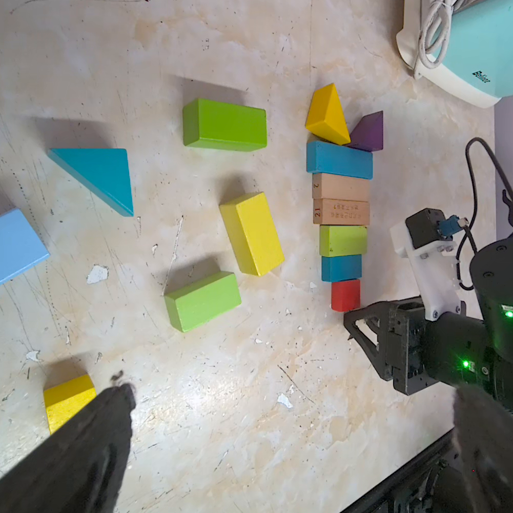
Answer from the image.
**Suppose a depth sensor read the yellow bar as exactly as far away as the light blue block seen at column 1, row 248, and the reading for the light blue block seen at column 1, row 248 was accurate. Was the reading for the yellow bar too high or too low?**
too low

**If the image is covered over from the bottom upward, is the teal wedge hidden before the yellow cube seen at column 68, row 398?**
no

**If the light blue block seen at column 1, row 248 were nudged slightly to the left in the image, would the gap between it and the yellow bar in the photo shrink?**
no

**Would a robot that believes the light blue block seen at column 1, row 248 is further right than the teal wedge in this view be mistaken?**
yes

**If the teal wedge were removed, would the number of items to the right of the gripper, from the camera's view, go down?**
no

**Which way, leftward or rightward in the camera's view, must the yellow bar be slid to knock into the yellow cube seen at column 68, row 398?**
leftward

